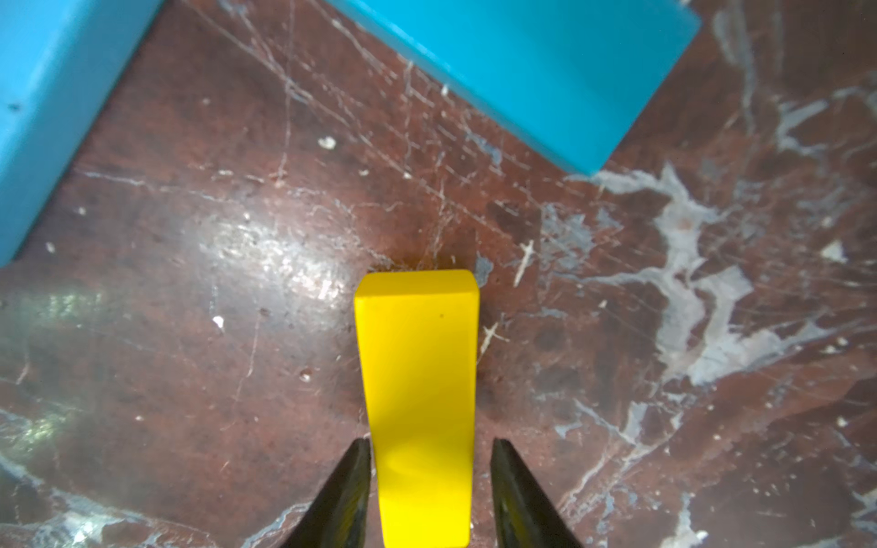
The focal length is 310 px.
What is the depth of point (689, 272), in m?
0.09
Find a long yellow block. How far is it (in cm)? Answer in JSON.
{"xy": [415, 309], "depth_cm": 7.2}
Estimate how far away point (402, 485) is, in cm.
9.1
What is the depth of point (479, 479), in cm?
11.6
